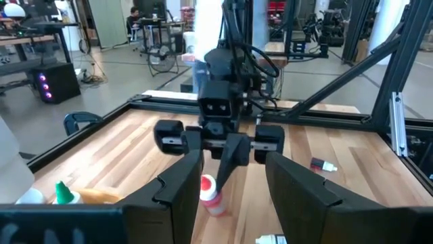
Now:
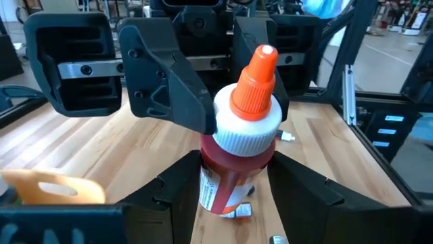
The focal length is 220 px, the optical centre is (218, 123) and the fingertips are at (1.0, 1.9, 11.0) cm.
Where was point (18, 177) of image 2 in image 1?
[89, 196]
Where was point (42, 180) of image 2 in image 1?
[107, 200]
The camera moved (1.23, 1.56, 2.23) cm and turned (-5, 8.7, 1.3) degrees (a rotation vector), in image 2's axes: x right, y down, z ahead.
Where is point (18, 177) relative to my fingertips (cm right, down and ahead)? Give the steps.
Match in image 1: (89, 196)
Lens distortion: small
Without the rotation = (89, 196) rotated by (5, -8.7, -1.3) degrees = (45, 185)
Disparity in x = 45 - 18 = 27 px
Pixels from centre = 45 - 218 = -173 px
Depth = (focal length * move right - pixels from centre * move ahead) / disparity = (220 * 1.23 - (-173) * 2.23) / 27 = (270.6 - (-385.79)) / 27 = 656.39 / 27 = 24.3 cm
Right of the camera ~ -22.3 cm
Down from the camera ~ 6.1 cm
Offset = (right, down, depth) - fingertips = (-22.3, 6.1, 24.3) - (1.0, 1.9, 11.0) = (-23.3, 4.2, 13.3) cm
Is that point where the fingertips would close? no
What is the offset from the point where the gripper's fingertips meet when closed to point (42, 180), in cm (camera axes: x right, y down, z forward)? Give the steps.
Match in image 1: (107, 200)
Lens distortion: small
Without the rotation = (107, 200) rotated by (5, -8.7, -1.3) degrees = (67, 188)
Disparity in x = 67 - 42 = 25 px
Pixels from centre = 67 - 218 = -151 px
Depth = (focal length * move right - pixels from centre * move ahead) / disparity = (220 * 1.23 - (-151) * 2.23) / 25 = (270.6 - (-336.73)) / 25 = 607.33 / 25 = 24.3 cm
Right of the camera ~ -19.7 cm
Down from the camera ~ 6.4 cm
Offset = (right, down, depth) - fingertips = (-19.7, 6.4, 24.3) - (1.0, 1.9, 11.0) = (-20.7, 4.5, 13.3) cm
Is that point where the fingertips would close? no
